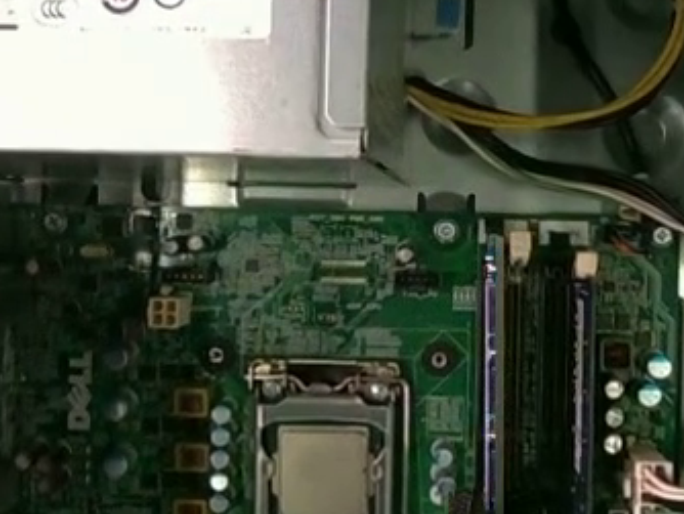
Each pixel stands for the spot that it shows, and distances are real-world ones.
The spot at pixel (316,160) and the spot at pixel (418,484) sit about 16.7 centimetres from each other.
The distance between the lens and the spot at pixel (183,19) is 13.5 centimetres.
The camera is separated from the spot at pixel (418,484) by 27.6 centimetres.
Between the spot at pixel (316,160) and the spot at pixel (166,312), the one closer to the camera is the spot at pixel (316,160).
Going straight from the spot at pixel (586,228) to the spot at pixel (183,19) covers 17.2 centimetres.
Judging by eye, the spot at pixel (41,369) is 29.1 centimetres from the camera.
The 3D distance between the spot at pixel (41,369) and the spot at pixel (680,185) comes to 22.7 centimetres.
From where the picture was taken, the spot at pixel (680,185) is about 26.7 centimetres away.
